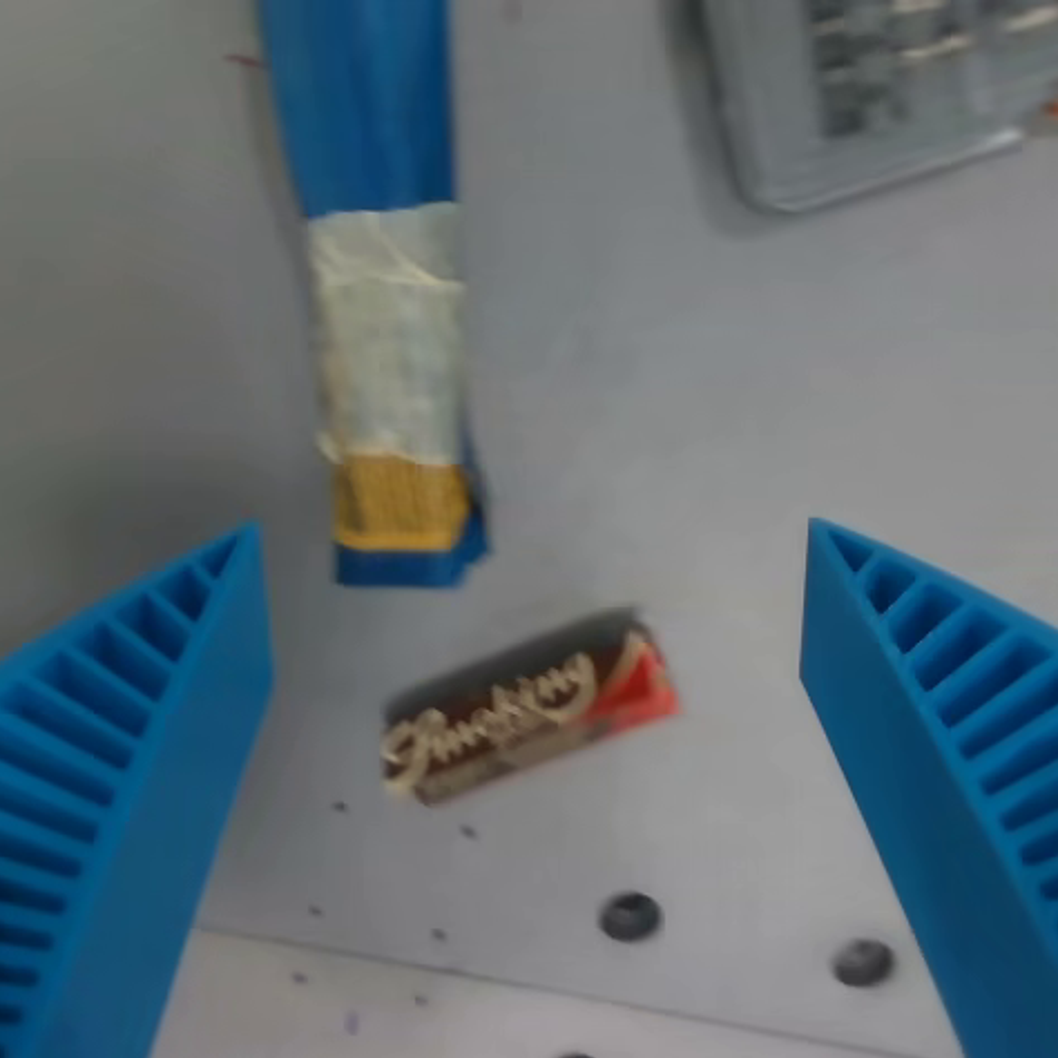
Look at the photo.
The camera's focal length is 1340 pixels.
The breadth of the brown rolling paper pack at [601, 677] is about 1.2in.
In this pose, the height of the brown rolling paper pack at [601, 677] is 0.8in.
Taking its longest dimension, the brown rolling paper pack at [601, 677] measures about 3.0in.
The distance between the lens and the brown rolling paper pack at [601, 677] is 13.5in.
